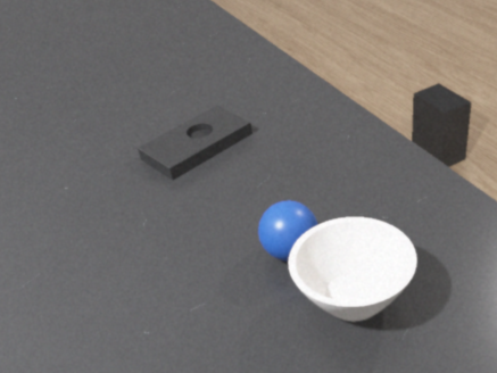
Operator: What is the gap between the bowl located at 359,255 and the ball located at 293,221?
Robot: 0.8 cm
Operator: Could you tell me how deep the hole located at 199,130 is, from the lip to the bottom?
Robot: 0.7 cm
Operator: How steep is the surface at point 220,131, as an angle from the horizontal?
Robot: 1°
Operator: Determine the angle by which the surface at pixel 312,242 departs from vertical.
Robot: 23°
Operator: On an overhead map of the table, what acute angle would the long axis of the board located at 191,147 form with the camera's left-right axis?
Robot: 41°
